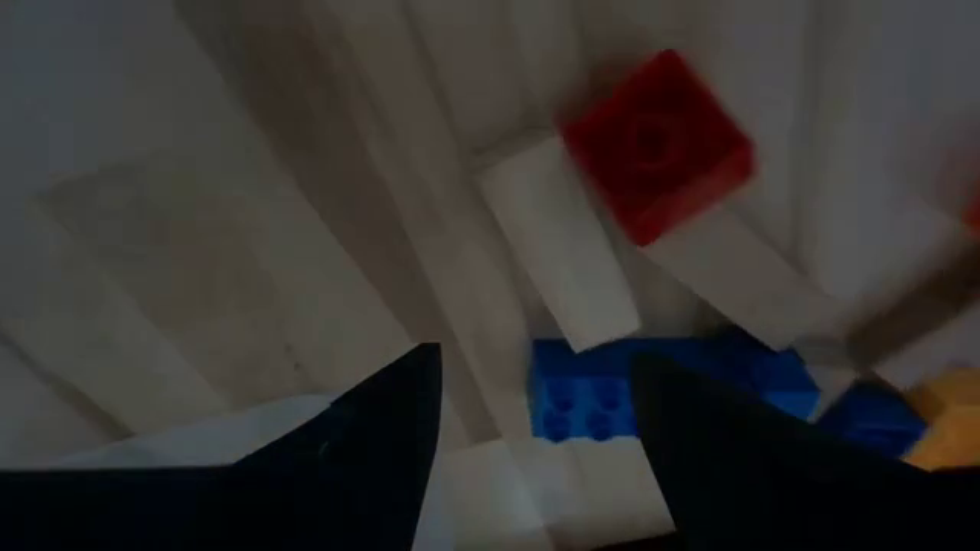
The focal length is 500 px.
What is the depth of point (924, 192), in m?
0.154
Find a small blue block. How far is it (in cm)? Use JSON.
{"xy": [868, 418], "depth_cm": 18.9}
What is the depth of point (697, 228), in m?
0.141
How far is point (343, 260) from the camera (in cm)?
15.4
